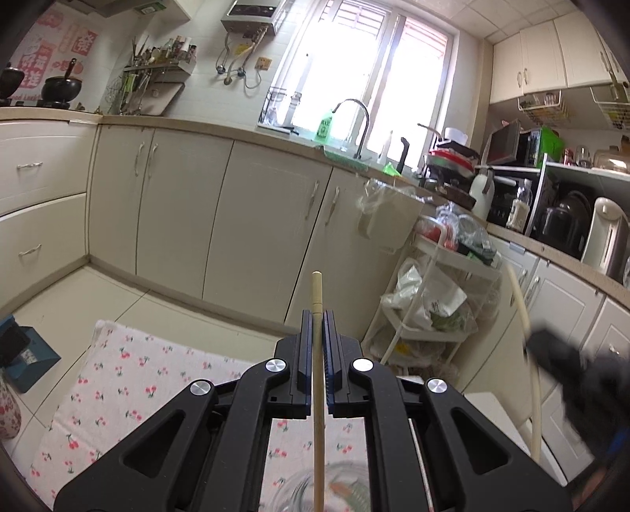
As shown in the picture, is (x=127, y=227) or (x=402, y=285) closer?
(x=402, y=285)

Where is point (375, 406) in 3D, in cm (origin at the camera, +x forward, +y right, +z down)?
(6.0, 1.8, 4.4)

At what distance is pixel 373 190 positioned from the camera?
76.3 cm

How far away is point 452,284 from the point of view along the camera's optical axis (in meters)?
0.694

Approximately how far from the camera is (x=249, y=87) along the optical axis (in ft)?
3.766

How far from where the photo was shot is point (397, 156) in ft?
4.413

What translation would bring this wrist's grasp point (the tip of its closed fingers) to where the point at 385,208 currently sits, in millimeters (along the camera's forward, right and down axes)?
(603, 227, -186)

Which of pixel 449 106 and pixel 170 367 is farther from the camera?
pixel 449 106

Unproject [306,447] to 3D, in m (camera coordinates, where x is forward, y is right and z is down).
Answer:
(0.209, -0.008, 0.213)

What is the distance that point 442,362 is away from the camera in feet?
2.828

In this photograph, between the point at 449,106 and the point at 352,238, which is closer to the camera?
the point at 352,238

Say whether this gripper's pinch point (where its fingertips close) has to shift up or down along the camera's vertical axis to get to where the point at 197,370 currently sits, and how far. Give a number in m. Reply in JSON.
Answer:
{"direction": "down", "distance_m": 0.112}

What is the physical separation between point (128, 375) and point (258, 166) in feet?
2.493

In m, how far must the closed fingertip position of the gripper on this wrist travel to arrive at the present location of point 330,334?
0.031

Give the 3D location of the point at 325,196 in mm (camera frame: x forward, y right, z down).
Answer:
(843, 42, -211)

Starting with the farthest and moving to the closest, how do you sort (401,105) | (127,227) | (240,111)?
(401,105)
(240,111)
(127,227)

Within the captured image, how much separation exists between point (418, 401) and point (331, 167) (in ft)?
2.716

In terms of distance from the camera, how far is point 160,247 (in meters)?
0.885

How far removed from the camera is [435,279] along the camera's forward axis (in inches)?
28.40

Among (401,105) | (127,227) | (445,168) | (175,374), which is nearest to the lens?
(175,374)

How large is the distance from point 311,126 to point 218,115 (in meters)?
0.576

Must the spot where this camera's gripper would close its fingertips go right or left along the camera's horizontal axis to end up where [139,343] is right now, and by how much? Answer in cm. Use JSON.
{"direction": "left", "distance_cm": 23.5}

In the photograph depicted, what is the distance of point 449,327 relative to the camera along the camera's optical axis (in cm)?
73.9

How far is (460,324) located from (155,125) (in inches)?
54.38

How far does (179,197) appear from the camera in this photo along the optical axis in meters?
0.824

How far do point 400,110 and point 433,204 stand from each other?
0.916 m

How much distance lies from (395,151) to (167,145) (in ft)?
4.107
